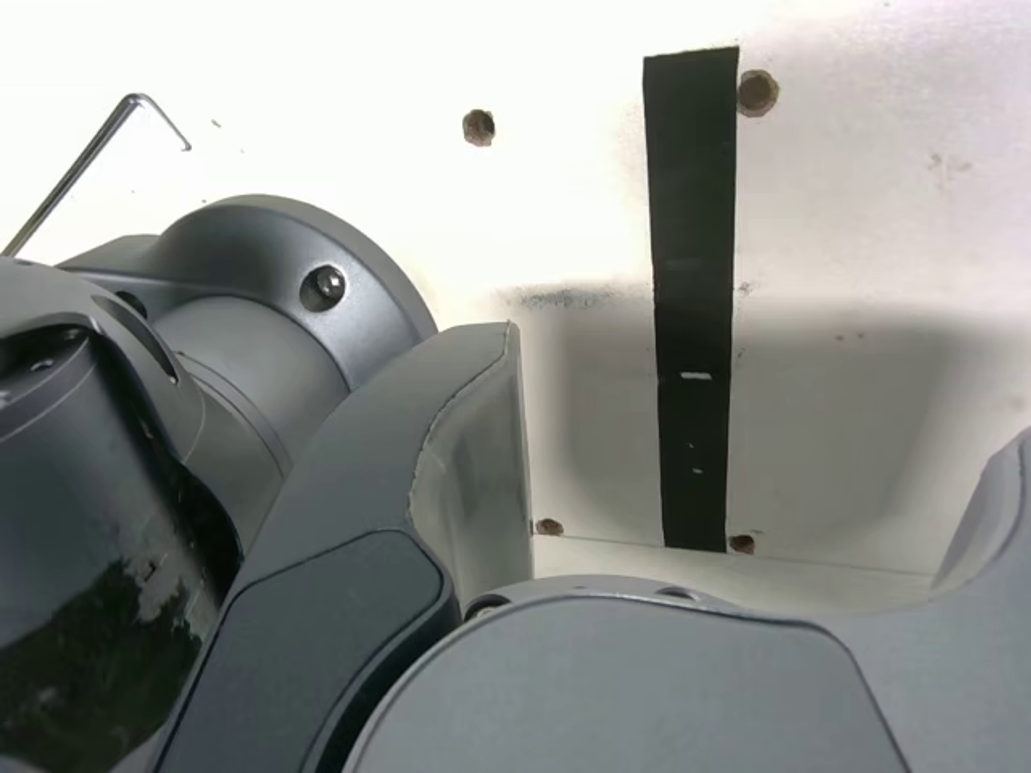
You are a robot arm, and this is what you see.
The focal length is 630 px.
What's the grasp width for the strip at x=693, y=322? Answer in millimetres. A rough figure will do.
Answer: 19 mm
Work out how far the strip at x=693, y=322 is from the camera's viewpoint. Answer in millimetres. A rough figure will do.
Answer: 167 mm
What's the spatial distance between the strip at x=693, y=322 and the hex key at x=81, y=161? Answer in millimetres. A rough figure will do.
Answer: 192 mm
